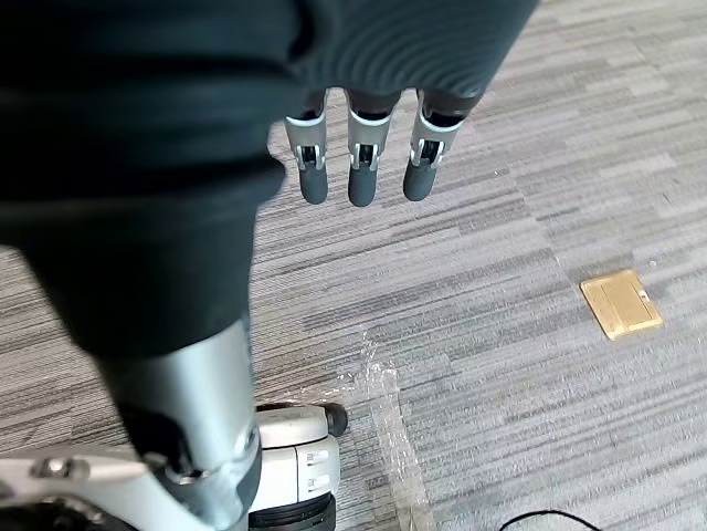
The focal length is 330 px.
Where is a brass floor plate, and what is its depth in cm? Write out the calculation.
Position in the image: (622, 306)
Opposite edges: (607, 276), (636, 332)
Size in pixels = √((636 − 607)² + (332 − 276)²) = 63 px
True size ≈ 12.4 cm
Depth = focal length × true size / size in pixels = 330 × 12.4 / 63 = 65.0 cm
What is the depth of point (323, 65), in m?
0.075
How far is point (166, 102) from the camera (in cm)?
6.2
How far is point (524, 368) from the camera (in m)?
0.663
